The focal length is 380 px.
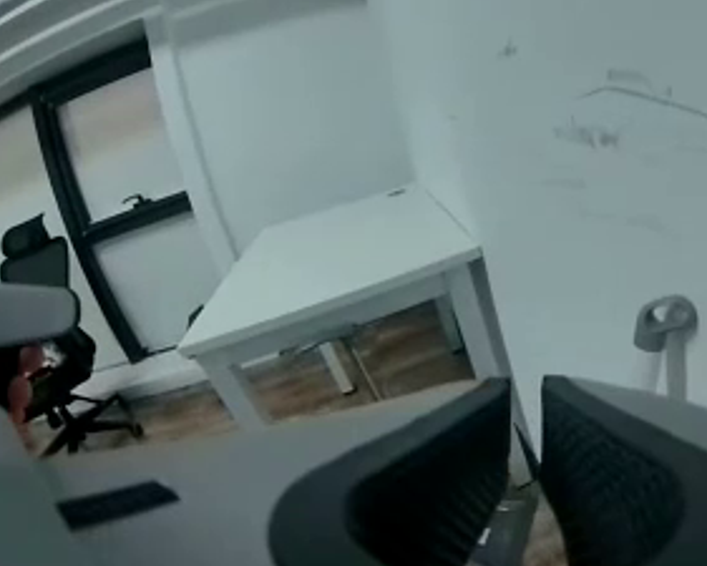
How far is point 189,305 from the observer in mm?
2473

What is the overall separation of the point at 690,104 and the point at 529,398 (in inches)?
29.31

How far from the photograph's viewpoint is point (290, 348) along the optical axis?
2.578 ft

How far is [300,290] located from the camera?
821 mm

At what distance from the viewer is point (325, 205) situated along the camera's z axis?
1.96 m

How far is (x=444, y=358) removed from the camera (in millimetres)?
1681

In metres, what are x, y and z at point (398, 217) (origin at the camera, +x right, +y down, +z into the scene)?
(0.120, -0.178, 1.064)

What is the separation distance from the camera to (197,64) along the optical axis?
1.71 m

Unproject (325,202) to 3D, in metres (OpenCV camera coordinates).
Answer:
(-0.146, -0.390, 1.948)

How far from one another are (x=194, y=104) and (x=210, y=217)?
53.9cm

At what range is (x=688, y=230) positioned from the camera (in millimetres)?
149

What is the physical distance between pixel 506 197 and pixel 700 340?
31.1 cm

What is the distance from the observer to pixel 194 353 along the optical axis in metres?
0.78

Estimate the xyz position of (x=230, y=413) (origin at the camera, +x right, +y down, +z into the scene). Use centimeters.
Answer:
(-60.2, 62.1, 195.2)

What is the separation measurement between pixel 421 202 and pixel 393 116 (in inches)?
33.29

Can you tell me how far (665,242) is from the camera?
17.3 cm

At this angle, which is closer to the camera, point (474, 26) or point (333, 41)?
point (474, 26)

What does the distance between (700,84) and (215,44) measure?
2043mm

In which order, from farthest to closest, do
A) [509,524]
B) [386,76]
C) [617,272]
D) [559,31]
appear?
[386,76]
[509,524]
[617,272]
[559,31]

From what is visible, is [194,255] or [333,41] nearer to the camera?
[333,41]

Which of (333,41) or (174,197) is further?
(174,197)

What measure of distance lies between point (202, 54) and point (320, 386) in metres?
1.62

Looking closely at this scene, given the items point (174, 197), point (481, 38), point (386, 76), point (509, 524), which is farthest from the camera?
point (174, 197)
